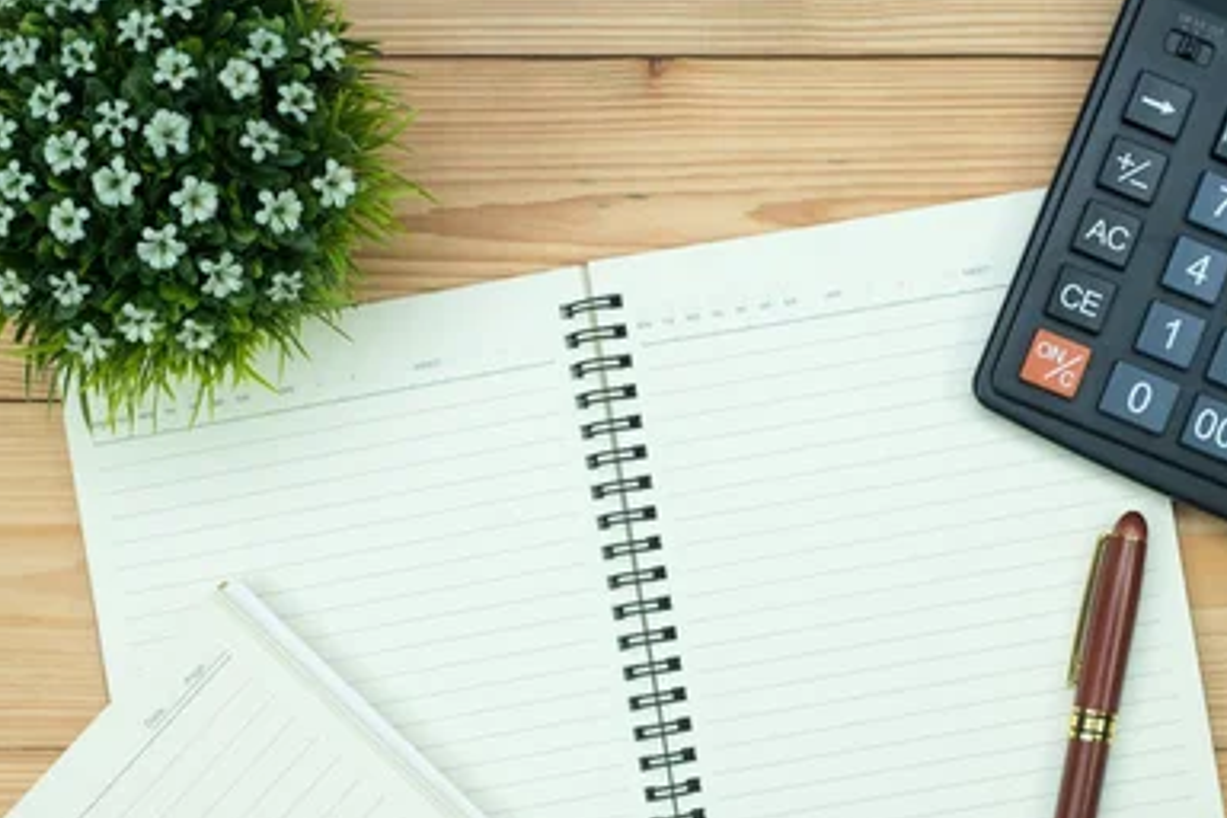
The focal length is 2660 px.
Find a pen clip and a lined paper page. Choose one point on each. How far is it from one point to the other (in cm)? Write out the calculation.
Pen clip: pixel (1088, 611), depth ≈ 71.2 cm
Lined paper page: pixel (899, 611), depth ≈ 72.4 cm
Offset in the image plane ≈ 5.0 cm
Depth offset = 72.4 - 71.2 = 1.2 cm
Distance = sqrt(offset in the image plane^2 + depth offset^2) = sqrt(5.0^2 + 1.2^2) = 5.1 cm
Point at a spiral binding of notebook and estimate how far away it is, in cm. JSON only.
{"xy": [647, 634], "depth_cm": 72.3}
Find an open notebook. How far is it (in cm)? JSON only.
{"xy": [704, 599], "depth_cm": 72.3}
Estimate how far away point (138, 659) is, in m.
0.724
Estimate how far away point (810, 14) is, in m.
0.731
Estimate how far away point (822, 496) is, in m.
0.726
